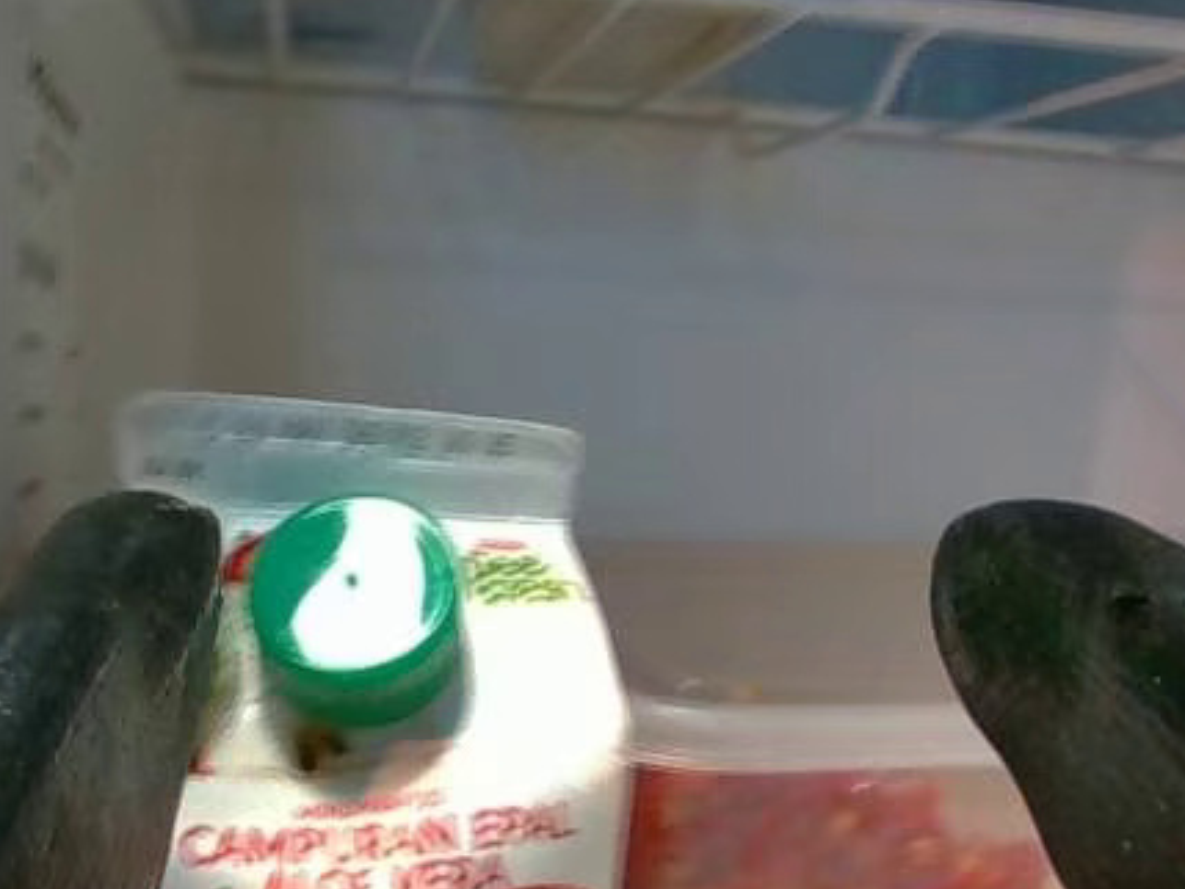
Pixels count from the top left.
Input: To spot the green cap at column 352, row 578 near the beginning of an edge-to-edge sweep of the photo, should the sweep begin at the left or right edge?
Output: left
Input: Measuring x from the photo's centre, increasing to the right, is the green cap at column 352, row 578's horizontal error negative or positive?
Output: negative
